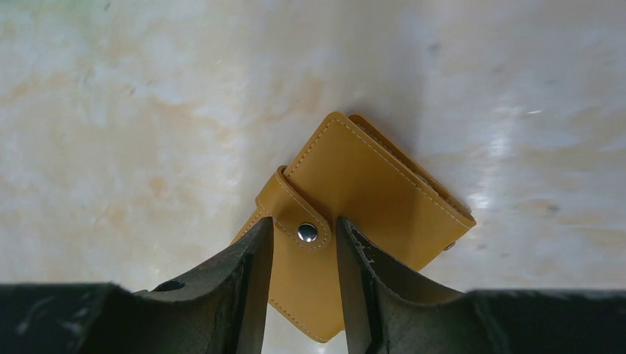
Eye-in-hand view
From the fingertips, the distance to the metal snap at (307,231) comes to 0.004 metres.
